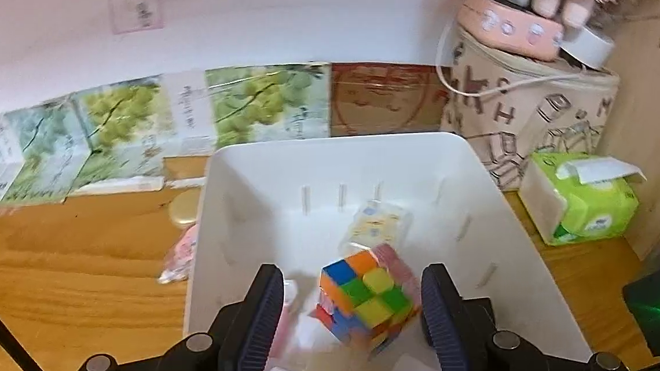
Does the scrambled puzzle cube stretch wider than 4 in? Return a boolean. false
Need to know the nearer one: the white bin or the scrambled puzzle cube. the scrambled puzzle cube
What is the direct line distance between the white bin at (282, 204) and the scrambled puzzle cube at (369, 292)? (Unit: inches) about 6.7 in
